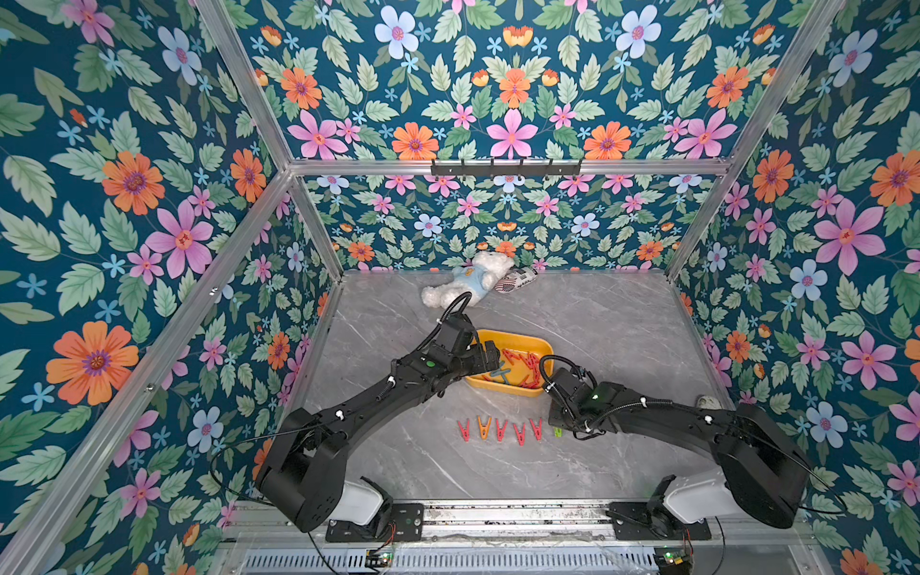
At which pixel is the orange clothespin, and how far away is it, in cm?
(484, 428), 87.4 cm
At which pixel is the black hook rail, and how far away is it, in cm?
(492, 170), 93.9 cm
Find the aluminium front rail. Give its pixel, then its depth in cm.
(444, 523), 76.4 cm
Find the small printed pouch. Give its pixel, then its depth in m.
(514, 279), 1.162 m
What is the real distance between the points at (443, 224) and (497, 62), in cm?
47.1
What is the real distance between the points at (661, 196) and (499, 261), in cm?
51.6
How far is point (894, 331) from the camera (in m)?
0.59
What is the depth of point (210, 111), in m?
0.71
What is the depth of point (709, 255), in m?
1.07
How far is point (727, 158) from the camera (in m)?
0.93
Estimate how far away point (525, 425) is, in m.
0.89
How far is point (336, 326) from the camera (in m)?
1.09
